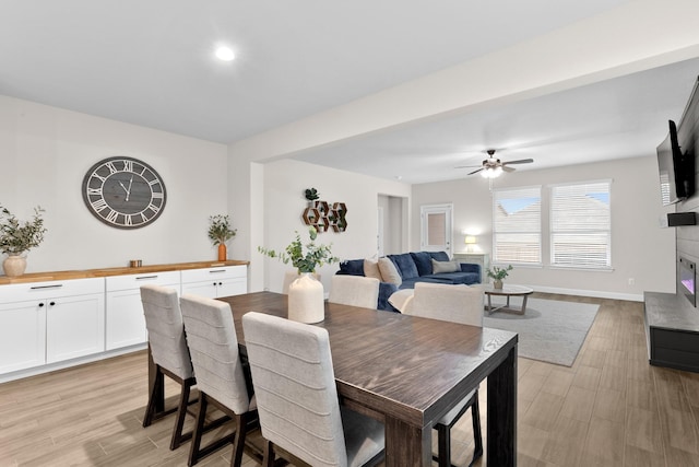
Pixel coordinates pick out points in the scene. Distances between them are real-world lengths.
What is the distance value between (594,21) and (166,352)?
3.23 meters

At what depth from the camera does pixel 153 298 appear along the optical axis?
2.01 m

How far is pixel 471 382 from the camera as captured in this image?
4.23 feet

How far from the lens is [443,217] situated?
8.34 m

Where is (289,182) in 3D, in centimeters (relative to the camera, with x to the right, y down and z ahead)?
(-99, -85, 573)

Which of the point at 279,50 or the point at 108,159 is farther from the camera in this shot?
the point at 108,159

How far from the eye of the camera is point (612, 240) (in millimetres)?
6234

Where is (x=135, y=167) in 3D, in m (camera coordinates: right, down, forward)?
(-2.46, -0.75, 3.96)

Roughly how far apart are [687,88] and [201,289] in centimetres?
525

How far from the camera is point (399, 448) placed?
1071 millimetres

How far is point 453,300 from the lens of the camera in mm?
2086

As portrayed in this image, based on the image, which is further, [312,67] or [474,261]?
[474,261]

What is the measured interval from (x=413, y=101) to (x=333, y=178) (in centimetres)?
381

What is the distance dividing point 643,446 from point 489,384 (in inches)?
45.7

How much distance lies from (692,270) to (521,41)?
3123mm

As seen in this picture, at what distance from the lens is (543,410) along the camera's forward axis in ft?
7.94

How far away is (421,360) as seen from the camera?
139cm

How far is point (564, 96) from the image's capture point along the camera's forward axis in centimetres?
329

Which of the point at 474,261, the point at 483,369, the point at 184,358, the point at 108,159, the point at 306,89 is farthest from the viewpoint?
the point at 474,261

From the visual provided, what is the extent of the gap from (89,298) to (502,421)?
3.58 meters

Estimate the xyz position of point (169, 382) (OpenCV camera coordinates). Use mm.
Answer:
(-1524, 1260, 2924)

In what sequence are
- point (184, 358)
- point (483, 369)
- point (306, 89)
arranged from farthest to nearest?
point (306, 89)
point (184, 358)
point (483, 369)

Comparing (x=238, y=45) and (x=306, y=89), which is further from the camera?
(x=306, y=89)
